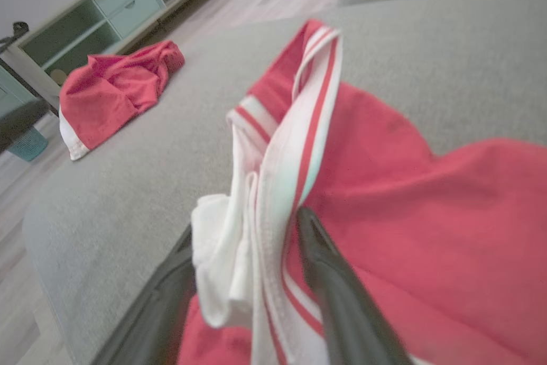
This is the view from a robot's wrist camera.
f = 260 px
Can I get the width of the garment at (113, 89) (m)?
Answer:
Looks like 0.105 m.
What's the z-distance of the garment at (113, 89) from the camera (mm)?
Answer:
343 mm or so.
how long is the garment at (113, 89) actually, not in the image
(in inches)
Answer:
Somewhere around 8.0 in.
